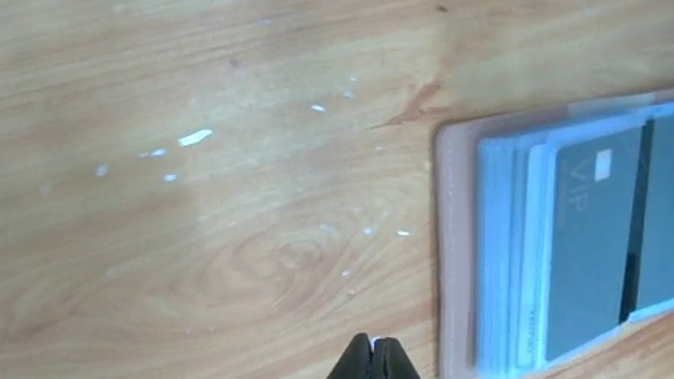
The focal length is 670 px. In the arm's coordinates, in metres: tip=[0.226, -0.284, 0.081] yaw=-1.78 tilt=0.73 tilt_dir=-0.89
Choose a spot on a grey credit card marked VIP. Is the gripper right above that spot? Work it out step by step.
Grey credit card marked VIP: at (597, 161)
Spot straight below the gripper: (263, 258)
Offset right in the image: about 0.122 m
Offset up in the image: about 0.025 m
Image right, in the arm's axes = (cos(yaw), sin(yaw)) = (cos(-1.78), sin(-1.78)) = (-0.208, -0.978)
Image up, in the arm's axes = (-sin(yaw), cos(yaw)) = (0.978, -0.208)
Move = offset right * image right + offset up * image up = 0.122 * (-0.208, -0.978) + 0.025 * (0.978, -0.208) = (-0.001, -0.125) m
Target = tip + move = (0.226, -0.284) + (-0.001, -0.125) = (0.225, -0.409) m
Length of the move = sqrt((-0.001)^2 + (-0.125)^2) = 0.125 m
Lined up (within 0.02 m)? 0.125 >= 0.02, so no
